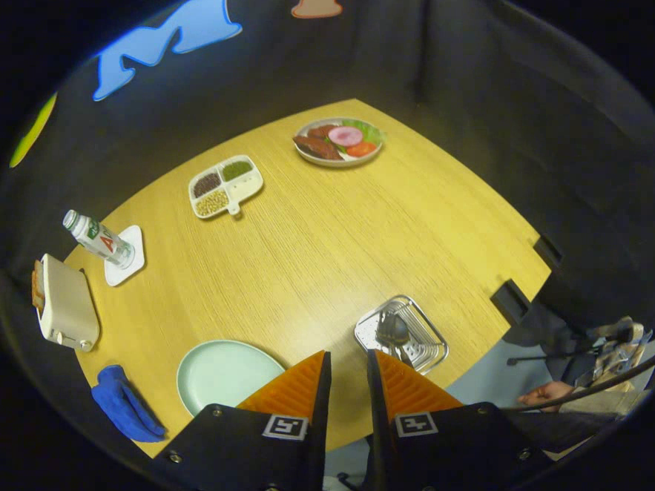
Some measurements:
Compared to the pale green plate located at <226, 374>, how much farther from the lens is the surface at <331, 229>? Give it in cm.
about 14.0 centimetres
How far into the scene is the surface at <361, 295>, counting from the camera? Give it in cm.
about 35.1 centimetres
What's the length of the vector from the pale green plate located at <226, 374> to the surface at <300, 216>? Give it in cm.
about 33.2 centimetres
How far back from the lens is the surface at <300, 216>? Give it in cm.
about 43.5 centimetres
